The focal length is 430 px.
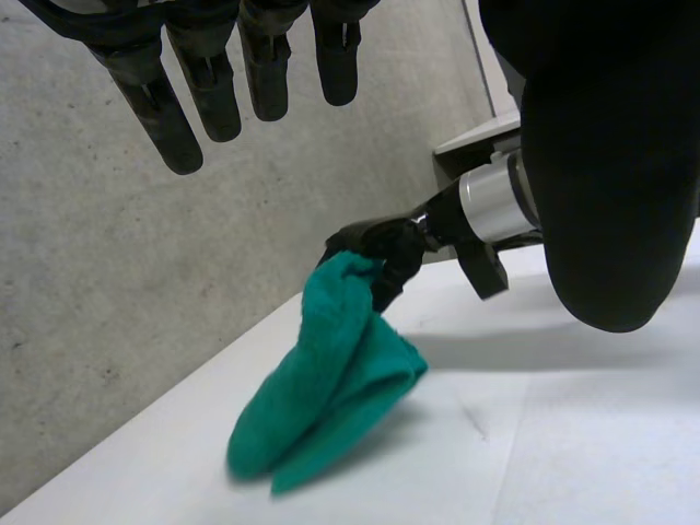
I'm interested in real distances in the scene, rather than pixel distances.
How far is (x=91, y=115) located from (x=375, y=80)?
37.94 inches

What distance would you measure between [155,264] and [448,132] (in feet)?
5.01

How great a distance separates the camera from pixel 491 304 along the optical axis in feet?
1.76

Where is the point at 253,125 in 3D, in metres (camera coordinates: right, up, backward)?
(-0.210, 0.302, -0.918)

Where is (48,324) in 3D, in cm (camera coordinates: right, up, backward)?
(-39.6, -7.6, -55.7)

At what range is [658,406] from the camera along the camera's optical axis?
0.30m

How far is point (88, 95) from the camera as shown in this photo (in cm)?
64.3

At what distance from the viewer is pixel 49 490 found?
1.658 feet

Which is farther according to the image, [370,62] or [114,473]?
[370,62]

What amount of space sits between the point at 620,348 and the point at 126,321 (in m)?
0.63

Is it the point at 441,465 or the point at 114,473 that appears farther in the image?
the point at 114,473

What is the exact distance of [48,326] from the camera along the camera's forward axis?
557 mm

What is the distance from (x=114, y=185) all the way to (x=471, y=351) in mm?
574

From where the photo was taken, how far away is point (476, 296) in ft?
1.88

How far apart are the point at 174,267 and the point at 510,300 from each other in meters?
0.53

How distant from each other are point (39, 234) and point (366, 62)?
1103 millimetres

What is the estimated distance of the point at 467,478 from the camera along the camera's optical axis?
0.982 feet

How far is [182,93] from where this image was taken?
2.558ft

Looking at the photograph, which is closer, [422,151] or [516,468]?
[516,468]

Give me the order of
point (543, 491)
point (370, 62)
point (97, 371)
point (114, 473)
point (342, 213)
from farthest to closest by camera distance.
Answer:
point (370, 62) → point (342, 213) → point (97, 371) → point (114, 473) → point (543, 491)

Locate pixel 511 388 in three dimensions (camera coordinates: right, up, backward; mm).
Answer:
(140, -107, -374)

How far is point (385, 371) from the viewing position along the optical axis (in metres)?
0.34

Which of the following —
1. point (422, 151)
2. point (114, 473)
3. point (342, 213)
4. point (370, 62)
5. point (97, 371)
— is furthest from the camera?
point (422, 151)
